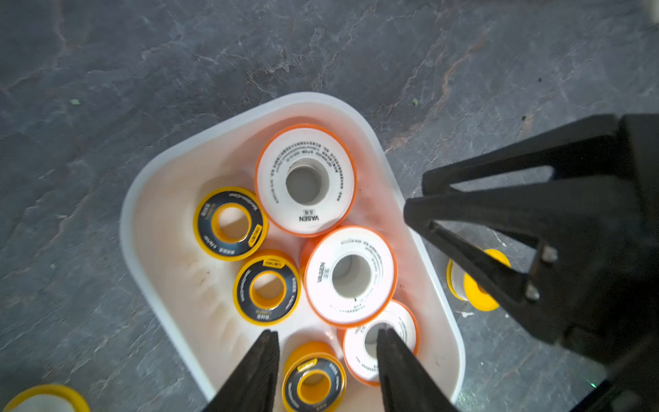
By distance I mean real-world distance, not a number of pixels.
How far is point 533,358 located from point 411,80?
1.094ft

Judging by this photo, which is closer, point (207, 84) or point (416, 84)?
point (207, 84)

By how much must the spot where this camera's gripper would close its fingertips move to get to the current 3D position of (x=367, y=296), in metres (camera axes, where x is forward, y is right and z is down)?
(0.077, 0.030, 0.011)

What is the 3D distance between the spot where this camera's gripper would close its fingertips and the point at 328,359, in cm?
12.3

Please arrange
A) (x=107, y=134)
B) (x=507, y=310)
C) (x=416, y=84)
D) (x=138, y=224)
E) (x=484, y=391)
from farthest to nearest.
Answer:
(x=484, y=391) → (x=416, y=84) → (x=107, y=134) → (x=138, y=224) → (x=507, y=310)

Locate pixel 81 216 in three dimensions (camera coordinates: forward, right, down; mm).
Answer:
(174, -186, 6)

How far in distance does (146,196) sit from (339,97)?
0.553 ft

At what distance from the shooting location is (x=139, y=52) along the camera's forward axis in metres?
0.18

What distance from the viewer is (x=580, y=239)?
0.07 metres

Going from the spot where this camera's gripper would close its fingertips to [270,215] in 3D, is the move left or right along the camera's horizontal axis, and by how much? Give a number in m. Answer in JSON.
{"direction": "left", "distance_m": 0.038}

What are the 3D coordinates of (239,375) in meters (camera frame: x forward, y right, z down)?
(0.067, -0.026, 0.046)

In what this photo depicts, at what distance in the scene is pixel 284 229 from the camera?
0.513ft

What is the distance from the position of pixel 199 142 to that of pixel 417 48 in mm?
223

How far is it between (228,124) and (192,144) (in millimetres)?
23

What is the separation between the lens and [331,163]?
0.533 feet

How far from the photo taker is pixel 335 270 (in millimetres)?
173

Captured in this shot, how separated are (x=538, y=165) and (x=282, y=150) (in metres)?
0.14

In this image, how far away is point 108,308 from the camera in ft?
0.59

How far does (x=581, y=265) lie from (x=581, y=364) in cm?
36.9

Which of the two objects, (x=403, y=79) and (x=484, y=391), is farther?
(x=484, y=391)

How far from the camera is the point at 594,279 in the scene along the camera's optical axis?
0.236ft

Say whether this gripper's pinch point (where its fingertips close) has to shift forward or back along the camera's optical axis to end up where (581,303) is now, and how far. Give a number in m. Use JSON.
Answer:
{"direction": "back", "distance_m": 0.017}

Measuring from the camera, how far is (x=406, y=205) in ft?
0.43

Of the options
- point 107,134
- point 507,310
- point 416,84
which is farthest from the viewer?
point 416,84

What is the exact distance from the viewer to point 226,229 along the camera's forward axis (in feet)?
0.60

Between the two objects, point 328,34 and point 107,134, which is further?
point 328,34

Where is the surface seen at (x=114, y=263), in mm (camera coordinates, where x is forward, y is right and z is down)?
(180, -167, 40)
